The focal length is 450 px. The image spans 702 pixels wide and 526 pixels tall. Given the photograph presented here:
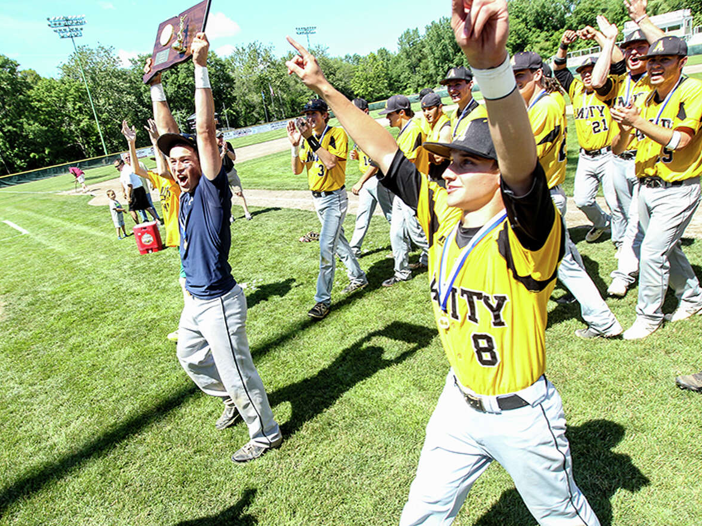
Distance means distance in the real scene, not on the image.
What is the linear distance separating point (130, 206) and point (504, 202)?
13.3 m

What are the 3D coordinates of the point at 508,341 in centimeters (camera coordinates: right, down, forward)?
(70, 35, 198)

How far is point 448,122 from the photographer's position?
6095mm

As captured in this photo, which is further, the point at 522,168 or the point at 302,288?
the point at 302,288

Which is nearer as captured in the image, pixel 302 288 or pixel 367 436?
pixel 367 436

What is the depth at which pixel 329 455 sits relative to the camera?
3.68m

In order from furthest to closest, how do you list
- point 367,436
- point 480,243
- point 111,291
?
point 111,291
point 367,436
point 480,243

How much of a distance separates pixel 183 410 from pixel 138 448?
1.80 ft

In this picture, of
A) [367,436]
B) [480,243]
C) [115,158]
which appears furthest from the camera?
[115,158]

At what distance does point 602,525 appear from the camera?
2.77 m

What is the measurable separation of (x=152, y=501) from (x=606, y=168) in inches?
273

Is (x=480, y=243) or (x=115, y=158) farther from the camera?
(x=115, y=158)

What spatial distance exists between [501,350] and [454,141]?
37.4 inches

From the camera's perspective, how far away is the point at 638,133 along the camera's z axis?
4.62 m

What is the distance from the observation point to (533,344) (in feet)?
6.54

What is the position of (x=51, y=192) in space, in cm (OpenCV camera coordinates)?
(-2097, -496, 3149)

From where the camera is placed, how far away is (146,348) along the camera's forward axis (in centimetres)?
616

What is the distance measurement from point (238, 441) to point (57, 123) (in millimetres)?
75430

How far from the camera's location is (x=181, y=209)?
3679 millimetres

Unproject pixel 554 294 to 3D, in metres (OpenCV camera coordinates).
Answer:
(2.59, 0.41, 5.68)

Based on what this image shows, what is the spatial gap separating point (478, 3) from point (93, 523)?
13.7ft

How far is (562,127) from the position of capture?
4686 millimetres

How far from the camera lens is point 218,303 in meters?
3.58
